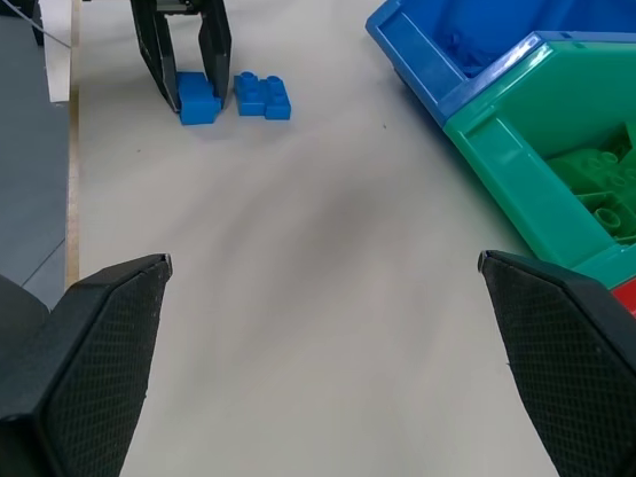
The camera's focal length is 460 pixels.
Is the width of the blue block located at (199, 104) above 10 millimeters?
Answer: Yes
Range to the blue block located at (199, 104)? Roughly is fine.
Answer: 10 inches
